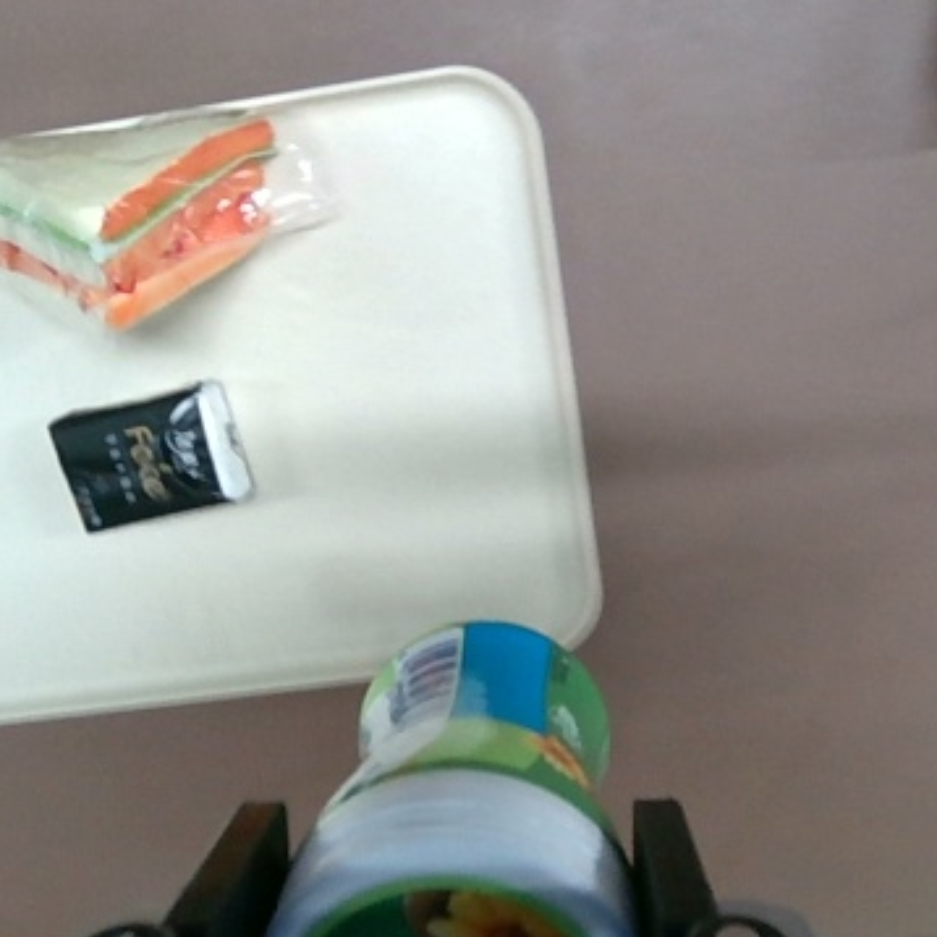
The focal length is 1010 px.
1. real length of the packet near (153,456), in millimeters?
Approximately 75 millimeters.
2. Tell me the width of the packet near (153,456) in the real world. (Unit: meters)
Approximately 0.050 meters.
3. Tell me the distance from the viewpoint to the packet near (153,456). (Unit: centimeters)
Approximately 43.8 centimeters.
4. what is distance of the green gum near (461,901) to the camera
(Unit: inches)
Approximately 5.1 inches.
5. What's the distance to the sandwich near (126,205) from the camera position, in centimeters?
Approximately 35.0 centimeters.
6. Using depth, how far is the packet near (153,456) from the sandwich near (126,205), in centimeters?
Approximately 12.4 centimeters.
